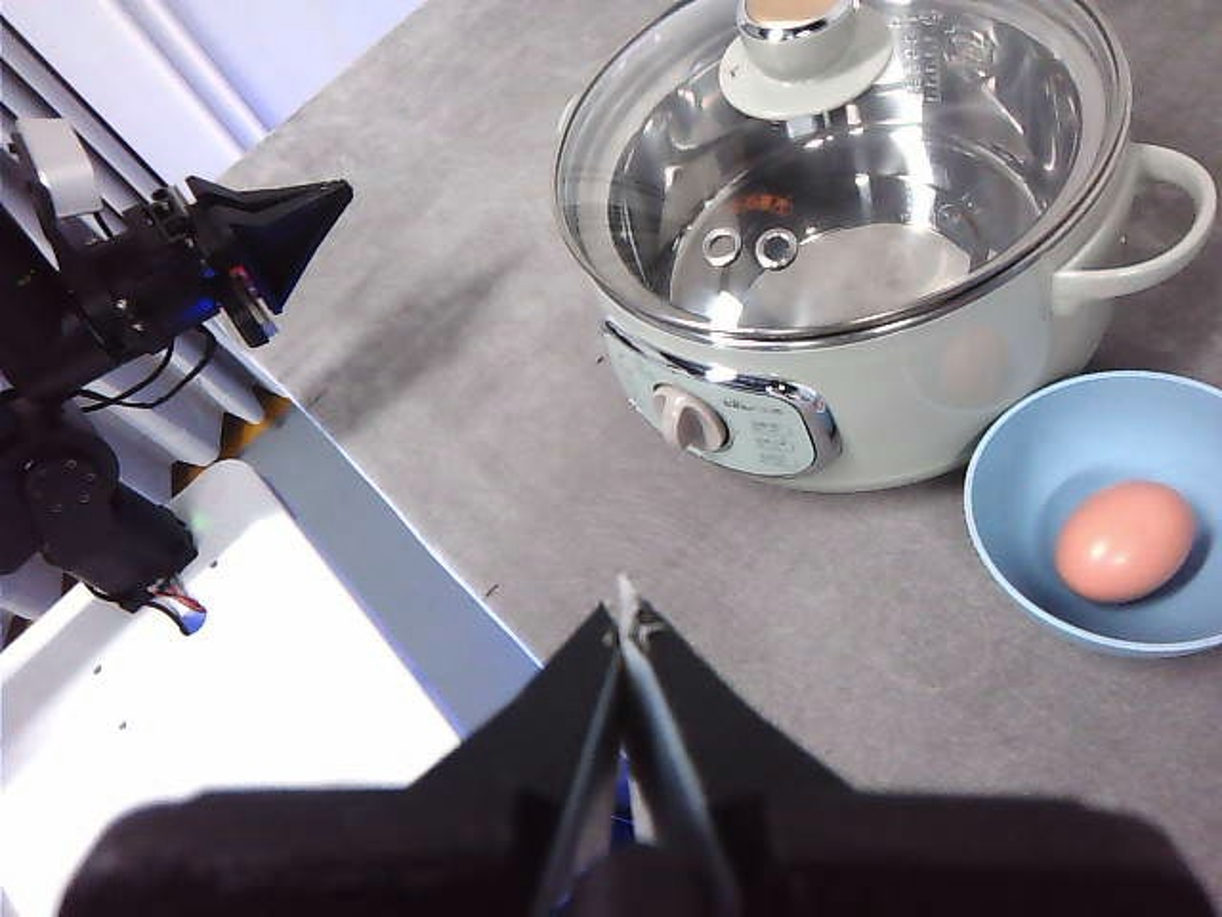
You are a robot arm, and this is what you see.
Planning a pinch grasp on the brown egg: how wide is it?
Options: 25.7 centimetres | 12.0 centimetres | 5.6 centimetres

5.6 centimetres

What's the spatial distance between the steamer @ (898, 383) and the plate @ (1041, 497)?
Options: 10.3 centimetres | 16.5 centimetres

10.3 centimetres

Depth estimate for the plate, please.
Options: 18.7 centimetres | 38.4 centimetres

38.4 centimetres

